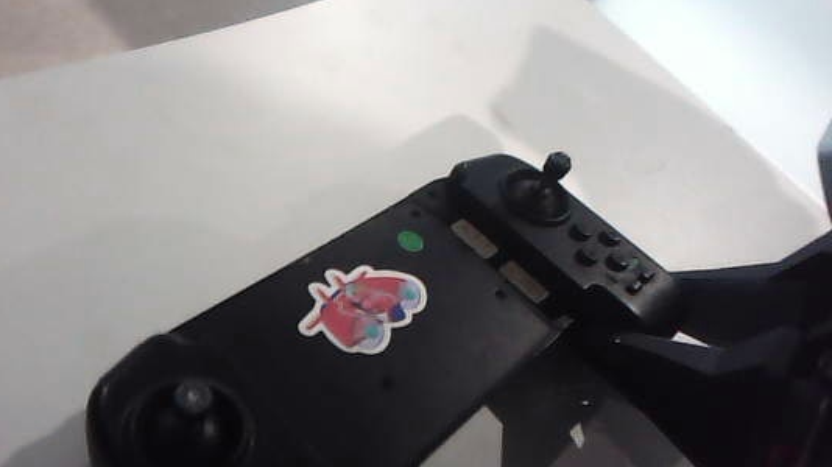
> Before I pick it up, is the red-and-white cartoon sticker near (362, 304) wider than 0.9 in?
yep
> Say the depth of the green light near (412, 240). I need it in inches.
10.5 in
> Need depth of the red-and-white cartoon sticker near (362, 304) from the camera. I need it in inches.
9.5 in
